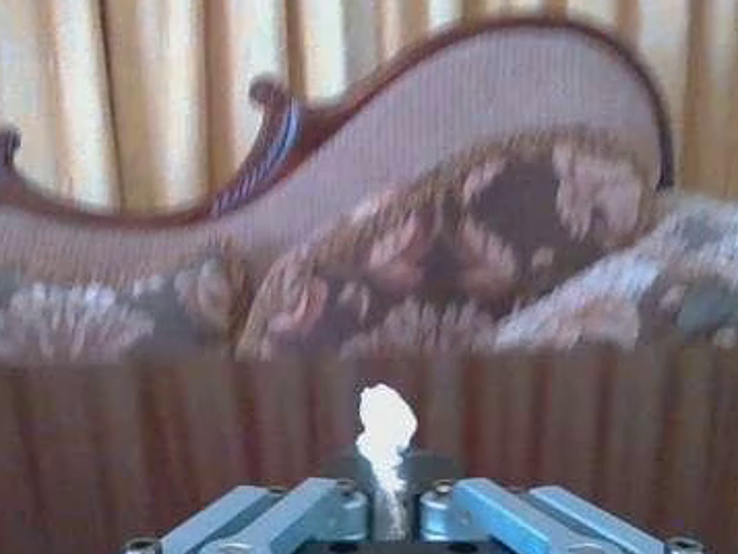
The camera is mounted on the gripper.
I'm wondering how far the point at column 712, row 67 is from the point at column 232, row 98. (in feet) Approximately 4.2 ft.
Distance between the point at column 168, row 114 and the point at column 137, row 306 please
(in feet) Just about 2.8 ft.
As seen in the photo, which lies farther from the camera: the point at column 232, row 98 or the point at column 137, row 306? That's the point at column 232, row 98.
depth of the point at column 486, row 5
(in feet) 7.0 ft.
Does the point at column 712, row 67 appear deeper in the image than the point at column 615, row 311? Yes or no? Yes
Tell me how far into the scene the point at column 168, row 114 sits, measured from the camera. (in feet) I'd say 7.1 ft.
